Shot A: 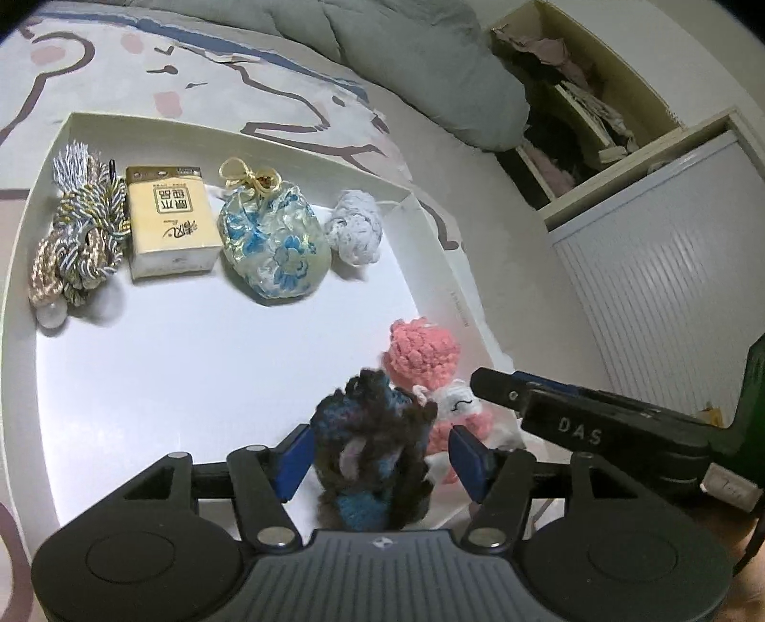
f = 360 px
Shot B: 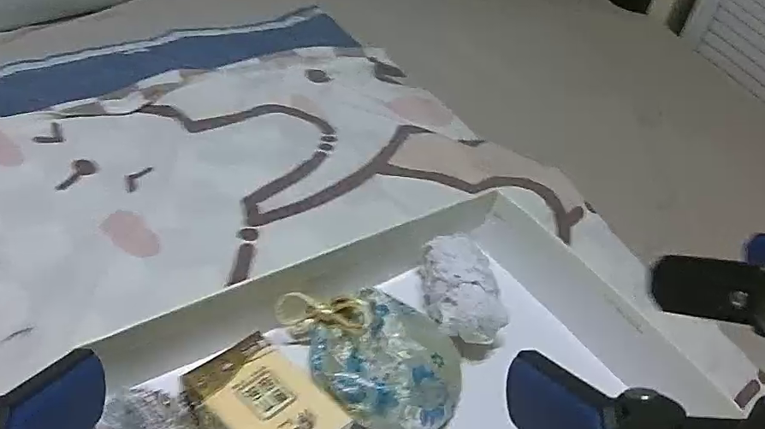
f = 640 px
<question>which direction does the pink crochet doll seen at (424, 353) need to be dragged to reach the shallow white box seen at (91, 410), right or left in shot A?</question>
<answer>left</answer>
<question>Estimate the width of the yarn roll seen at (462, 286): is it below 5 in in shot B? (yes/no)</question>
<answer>yes</answer>
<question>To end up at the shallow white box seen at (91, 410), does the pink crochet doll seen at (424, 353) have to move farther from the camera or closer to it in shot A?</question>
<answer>closer</answer>
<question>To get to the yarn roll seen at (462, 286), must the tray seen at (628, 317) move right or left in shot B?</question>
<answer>left</answer>
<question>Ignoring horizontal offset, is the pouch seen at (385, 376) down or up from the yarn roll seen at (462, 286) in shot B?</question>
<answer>down</answer>
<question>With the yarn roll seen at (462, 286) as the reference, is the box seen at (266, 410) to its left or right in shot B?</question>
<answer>left</answer>
